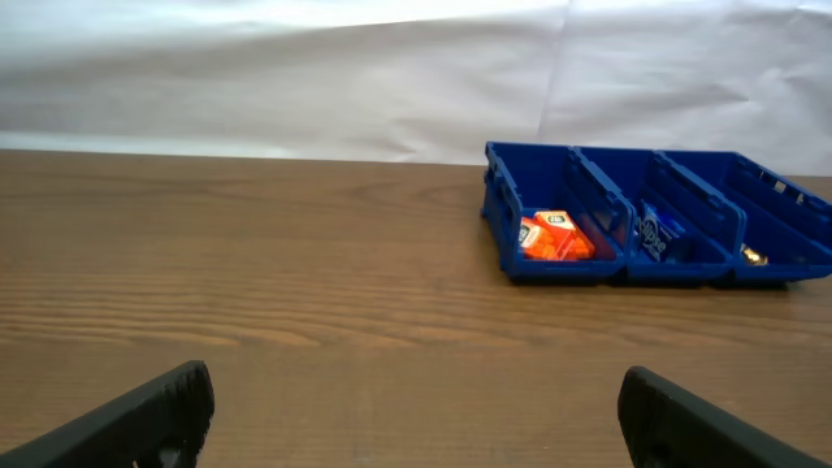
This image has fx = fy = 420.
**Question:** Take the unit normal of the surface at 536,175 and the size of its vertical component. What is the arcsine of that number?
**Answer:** roughly 3 degrees

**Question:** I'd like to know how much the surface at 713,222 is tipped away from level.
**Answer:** roughly 88 degrees

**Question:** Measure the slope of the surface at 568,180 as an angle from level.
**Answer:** roughly 90 degrees

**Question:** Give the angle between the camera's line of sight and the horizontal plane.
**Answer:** roughly 33 degrees

